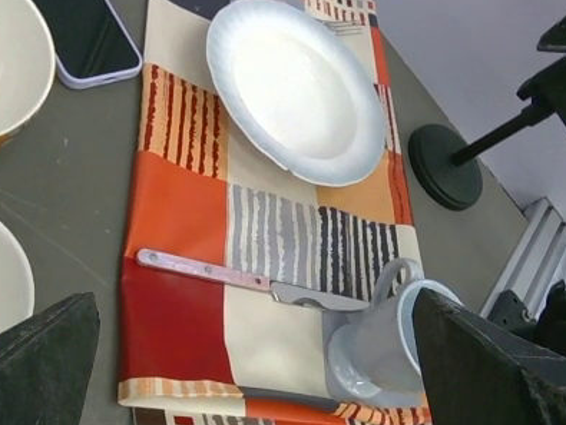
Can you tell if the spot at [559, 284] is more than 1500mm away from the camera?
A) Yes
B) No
B) No
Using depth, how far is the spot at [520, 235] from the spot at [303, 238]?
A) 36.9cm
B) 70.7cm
A) 36.9cm
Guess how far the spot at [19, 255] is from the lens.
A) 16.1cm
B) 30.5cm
B) 30.5cm
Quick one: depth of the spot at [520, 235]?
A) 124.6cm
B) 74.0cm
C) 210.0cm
B) 74.0cm
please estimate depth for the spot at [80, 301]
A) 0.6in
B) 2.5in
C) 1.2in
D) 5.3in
D) 5.3in
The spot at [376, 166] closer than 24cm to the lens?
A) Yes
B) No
B) No
